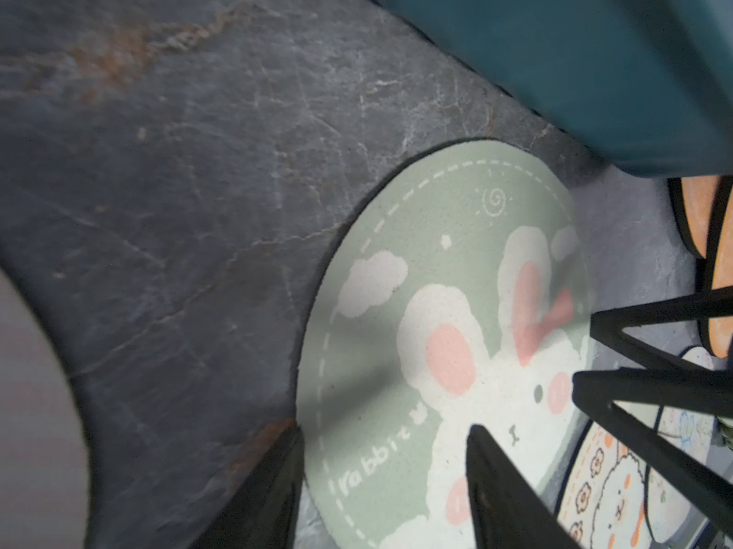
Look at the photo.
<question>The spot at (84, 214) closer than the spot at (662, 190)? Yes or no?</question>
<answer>yes</answer>
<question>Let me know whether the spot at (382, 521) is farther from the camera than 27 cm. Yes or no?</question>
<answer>no</answer>
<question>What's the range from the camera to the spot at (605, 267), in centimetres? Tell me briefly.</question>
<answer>Depth: 18.6 cm.</answer>
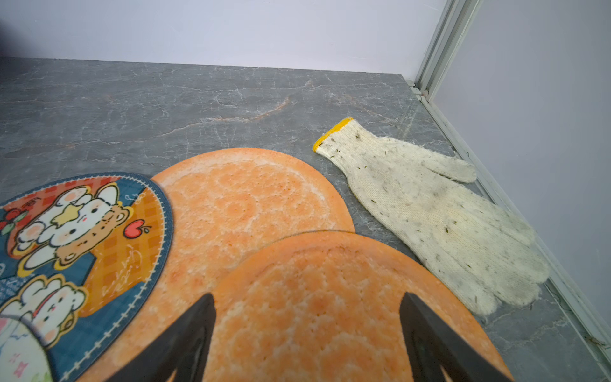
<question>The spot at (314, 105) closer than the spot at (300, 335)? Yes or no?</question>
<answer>no</answer>
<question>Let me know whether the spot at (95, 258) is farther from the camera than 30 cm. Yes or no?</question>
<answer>no</answer>
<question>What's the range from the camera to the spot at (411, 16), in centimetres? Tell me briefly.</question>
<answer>Depth: 33.2 cm.</answer>
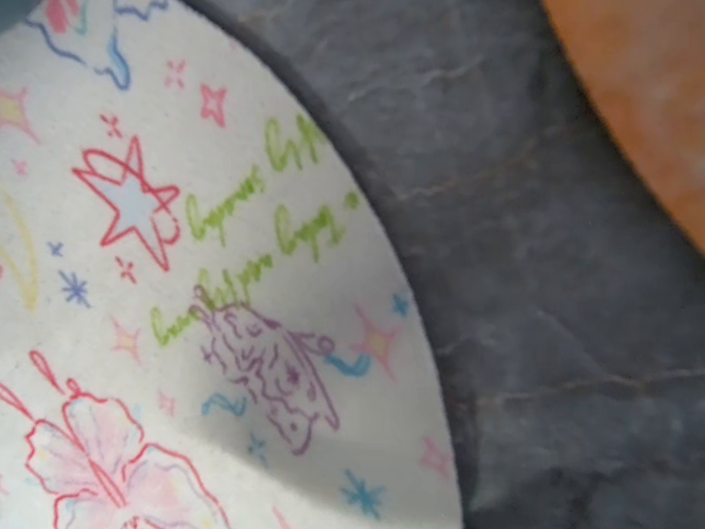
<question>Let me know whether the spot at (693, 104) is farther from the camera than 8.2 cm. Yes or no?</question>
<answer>no</answer>
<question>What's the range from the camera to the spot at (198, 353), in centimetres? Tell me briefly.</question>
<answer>Depth: 9.8 cm.</answer>
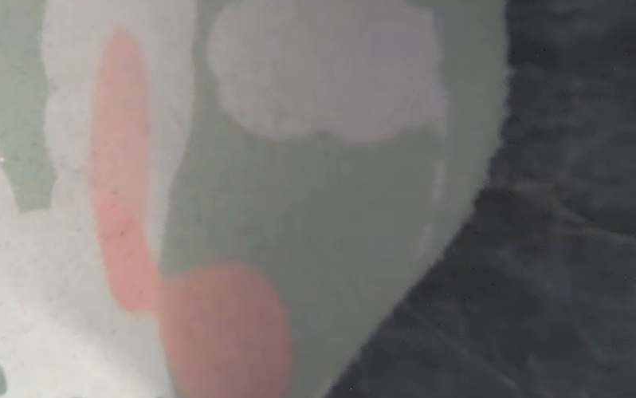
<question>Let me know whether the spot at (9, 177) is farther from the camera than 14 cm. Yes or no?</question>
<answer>no</answer>
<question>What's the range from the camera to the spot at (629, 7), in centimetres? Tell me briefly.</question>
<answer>Depth: 6.9 cm.</answer>
